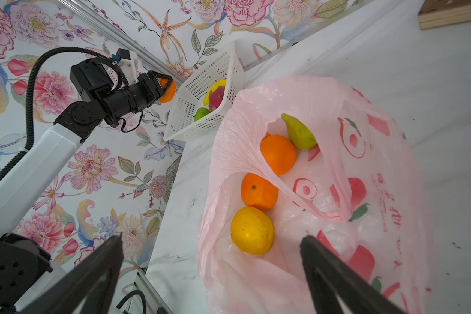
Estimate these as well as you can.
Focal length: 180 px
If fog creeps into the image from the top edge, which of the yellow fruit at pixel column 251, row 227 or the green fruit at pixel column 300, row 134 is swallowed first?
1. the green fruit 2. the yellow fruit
1
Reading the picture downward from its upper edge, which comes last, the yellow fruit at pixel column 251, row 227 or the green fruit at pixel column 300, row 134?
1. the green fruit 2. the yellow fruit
2
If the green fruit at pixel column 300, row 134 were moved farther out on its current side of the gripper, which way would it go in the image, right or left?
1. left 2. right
2
